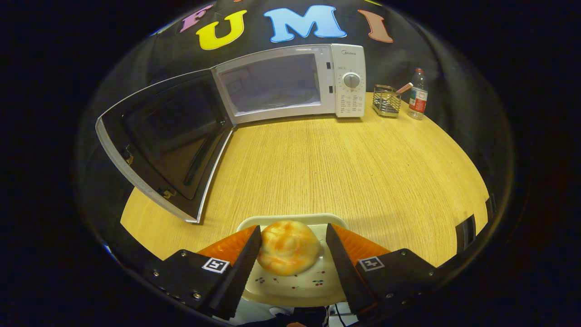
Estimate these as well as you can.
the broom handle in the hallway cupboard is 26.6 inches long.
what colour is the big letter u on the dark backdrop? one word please yellow
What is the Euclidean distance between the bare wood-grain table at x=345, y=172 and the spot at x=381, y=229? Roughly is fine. about 13 centimeters
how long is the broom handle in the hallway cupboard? the broom handle is 26.6 inches long.
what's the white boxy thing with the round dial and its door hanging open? a microwave
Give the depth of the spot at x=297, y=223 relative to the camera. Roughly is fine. about 15 centimeters
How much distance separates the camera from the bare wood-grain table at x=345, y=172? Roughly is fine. about 25 centimeters
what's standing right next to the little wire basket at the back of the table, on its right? a clear plastic bottle
